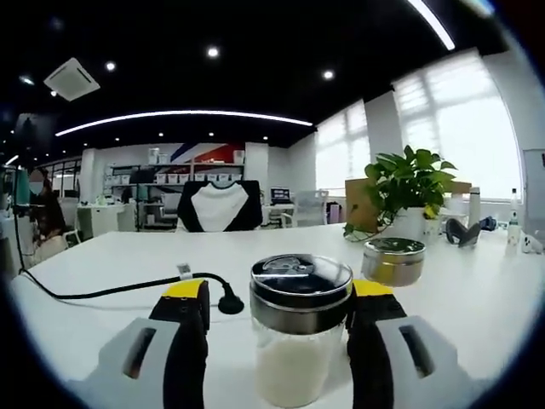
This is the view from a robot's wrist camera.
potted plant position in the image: [409, 183]
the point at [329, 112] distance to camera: 11.4 feet
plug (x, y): [228, 302]
